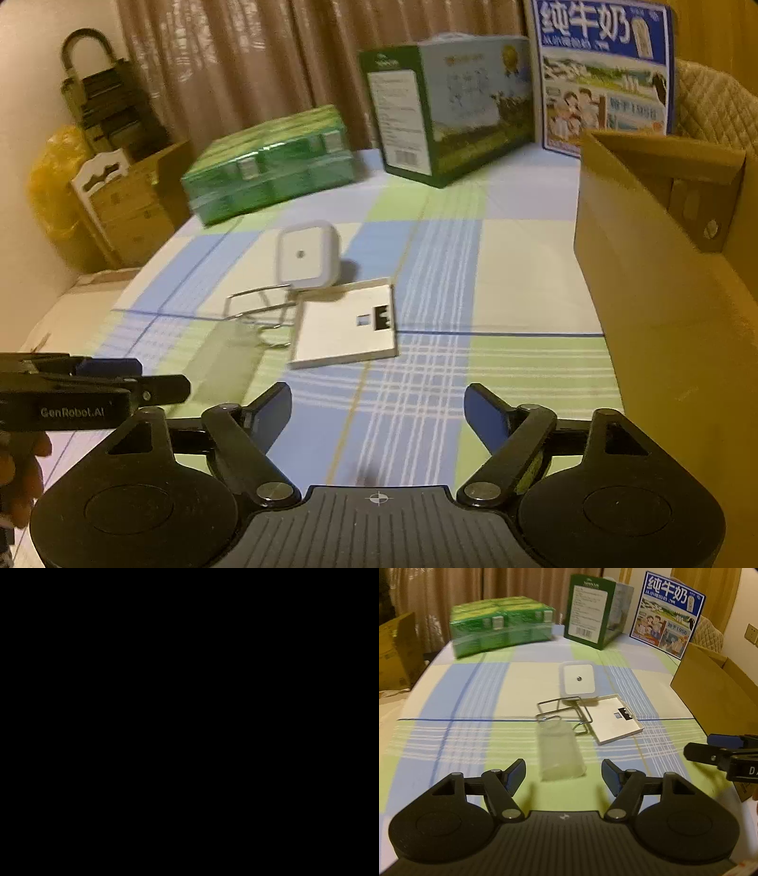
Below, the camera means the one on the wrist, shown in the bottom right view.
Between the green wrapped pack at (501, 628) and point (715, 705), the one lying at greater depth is the green wrapped pack at (501, 628).
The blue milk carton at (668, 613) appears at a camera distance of 468 mm.
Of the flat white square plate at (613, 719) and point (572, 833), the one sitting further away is the flat white square plate at (613, 719).
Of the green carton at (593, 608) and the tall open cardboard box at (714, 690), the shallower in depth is the tall open cardboard box.
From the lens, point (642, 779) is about 90 mm away.
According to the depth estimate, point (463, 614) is 322 mm from the camera.
